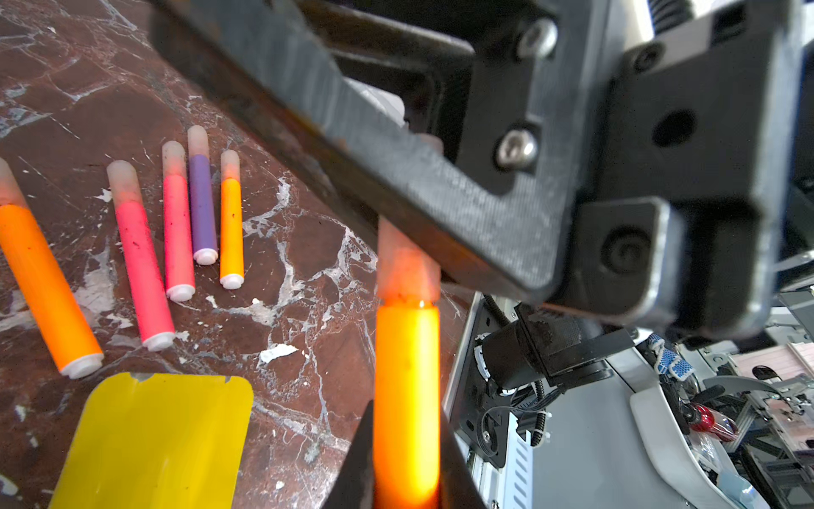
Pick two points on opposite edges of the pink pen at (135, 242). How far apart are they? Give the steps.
Actual size ≈ 13.4 cm
Endpoints: (116, 161), (161, 349)
Size in pixels = √((161 - 116)² + (349 - 161)²) = 193 px
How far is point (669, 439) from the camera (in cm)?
48.2
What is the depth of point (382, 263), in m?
0.066
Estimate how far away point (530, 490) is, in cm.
29.7
